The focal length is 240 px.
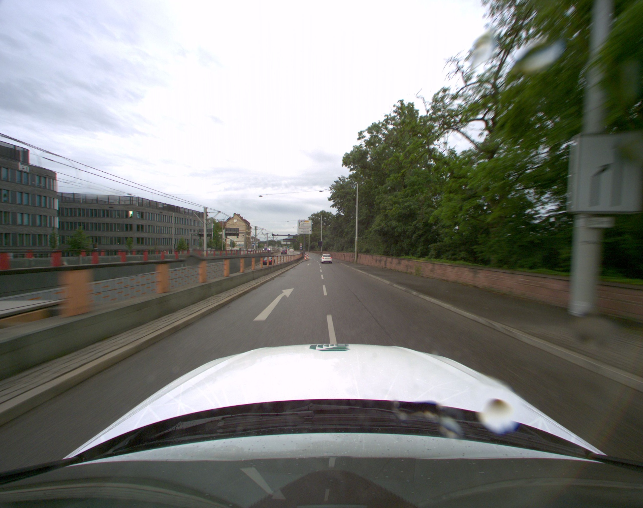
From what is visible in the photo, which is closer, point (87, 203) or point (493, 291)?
point (493, 291)

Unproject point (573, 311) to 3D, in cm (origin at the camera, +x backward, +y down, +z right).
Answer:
(-526, 128, 542)

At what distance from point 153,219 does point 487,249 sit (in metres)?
85.7

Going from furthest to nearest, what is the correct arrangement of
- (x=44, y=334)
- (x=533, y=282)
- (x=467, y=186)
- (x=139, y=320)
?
(x=467, y=186) → (x=533, y=282) → (x=139, y=320) → (x=44, y=334)

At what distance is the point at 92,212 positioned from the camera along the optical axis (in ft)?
213

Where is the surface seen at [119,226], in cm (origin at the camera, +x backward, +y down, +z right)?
(-6610, -709, -5663)

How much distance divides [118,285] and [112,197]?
74.0m

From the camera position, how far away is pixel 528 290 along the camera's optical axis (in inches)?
290

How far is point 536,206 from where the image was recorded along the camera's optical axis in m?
8.81

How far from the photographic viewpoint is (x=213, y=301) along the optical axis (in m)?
6.93

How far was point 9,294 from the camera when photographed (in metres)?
9.83

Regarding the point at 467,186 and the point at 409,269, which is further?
the point at 409,269

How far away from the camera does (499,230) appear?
31.4 ft

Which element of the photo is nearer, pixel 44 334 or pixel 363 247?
pixel 44 334

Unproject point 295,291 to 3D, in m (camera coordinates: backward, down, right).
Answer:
(-9.91, 1.56, -1.24)

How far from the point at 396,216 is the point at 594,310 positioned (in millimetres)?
15953

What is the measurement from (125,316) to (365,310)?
514 cm

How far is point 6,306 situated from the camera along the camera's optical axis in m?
4.19

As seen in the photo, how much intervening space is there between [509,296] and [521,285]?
1.60 ft

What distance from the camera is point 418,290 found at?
903 centimetres

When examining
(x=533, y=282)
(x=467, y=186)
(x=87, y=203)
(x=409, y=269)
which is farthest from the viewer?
(x=87, y=203)

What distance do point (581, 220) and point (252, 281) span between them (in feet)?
41.7

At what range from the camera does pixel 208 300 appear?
718 cm
